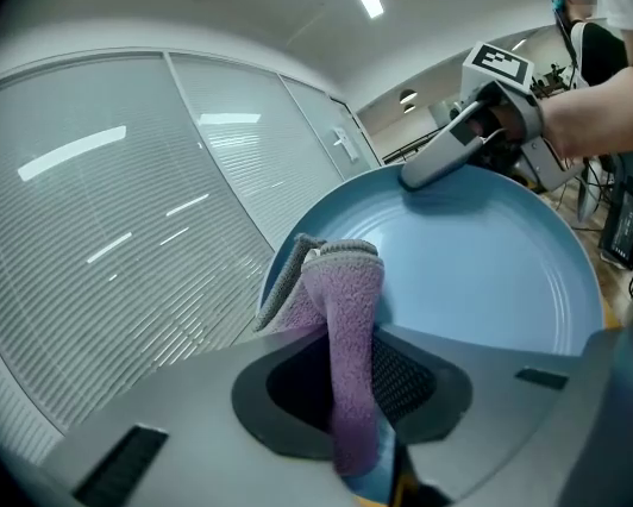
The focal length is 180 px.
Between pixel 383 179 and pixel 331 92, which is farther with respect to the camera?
pixel 331 92

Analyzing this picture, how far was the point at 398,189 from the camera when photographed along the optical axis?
0.152 metres

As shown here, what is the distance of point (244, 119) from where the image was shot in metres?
0.914

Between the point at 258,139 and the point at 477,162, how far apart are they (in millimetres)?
1163

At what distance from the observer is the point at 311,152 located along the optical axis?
1348 millimetres

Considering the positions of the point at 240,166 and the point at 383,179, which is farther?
the point at 240,166

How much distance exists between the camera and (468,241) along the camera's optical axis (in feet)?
0.370

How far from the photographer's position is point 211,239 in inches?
27.14

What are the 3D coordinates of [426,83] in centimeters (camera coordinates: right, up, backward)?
(243.6, 394.9, -261.3)

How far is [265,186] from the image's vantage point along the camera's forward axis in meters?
0.943

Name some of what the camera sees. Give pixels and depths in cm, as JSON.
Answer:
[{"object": "limp cloth", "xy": [345, 313], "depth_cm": 8.7}]

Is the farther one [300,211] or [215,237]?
[300,211]

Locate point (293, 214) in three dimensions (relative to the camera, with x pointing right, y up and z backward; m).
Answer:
(-0.139, 0.225, -1.045)

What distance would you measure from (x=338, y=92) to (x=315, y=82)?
0.864 metres

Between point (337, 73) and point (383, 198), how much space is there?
3.984m

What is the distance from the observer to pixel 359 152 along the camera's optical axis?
2.278m

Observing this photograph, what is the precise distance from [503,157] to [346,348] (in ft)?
0.712

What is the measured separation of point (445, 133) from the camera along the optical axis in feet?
0.356
